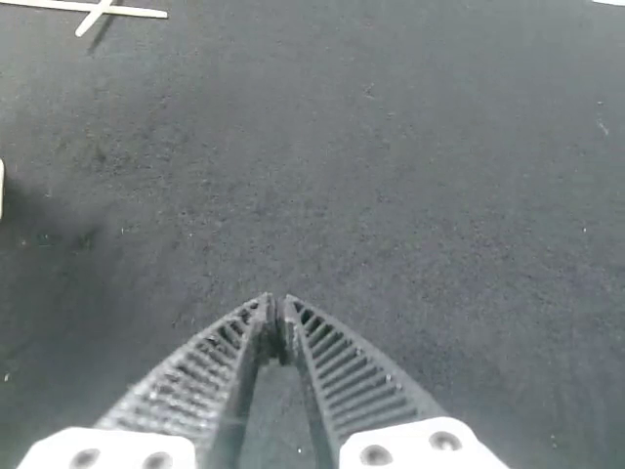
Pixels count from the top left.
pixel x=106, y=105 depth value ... 0.27 m
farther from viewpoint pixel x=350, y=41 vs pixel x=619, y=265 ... Pixel x=350, y=41
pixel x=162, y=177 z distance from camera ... 0.24 m
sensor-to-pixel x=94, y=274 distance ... 0.21 m
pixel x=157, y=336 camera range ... 0.19 m
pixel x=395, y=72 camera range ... 0.29 m
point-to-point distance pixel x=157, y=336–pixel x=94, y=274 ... 0.05 m
